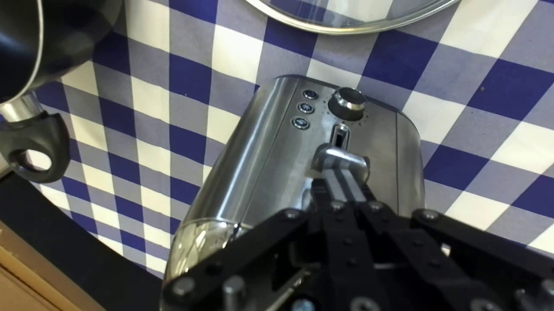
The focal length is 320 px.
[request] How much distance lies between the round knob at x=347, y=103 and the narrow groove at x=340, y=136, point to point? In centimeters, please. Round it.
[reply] approximately 3 centimeters
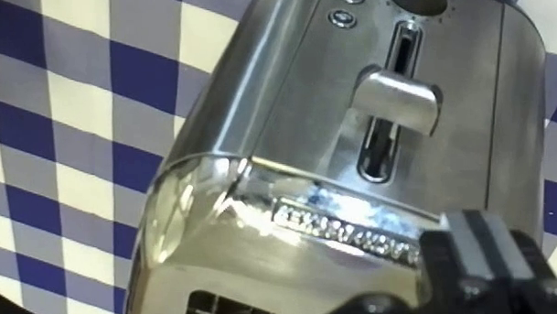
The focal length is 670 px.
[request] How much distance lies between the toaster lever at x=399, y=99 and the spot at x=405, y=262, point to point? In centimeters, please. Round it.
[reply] approximately 5 centimeters
